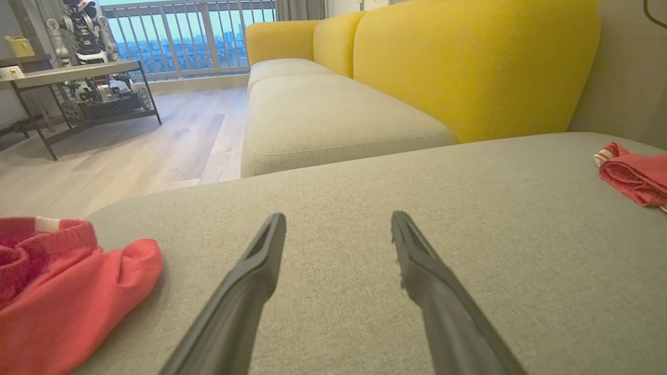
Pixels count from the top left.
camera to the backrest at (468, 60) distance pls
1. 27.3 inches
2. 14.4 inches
1
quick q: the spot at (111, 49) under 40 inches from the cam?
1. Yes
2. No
2
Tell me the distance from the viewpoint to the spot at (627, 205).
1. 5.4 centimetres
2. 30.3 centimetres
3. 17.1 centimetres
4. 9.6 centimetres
2
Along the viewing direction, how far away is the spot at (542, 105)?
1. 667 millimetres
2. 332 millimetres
1
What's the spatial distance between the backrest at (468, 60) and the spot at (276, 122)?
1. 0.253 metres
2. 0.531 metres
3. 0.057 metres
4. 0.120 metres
2
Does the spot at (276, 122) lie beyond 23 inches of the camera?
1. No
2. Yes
2
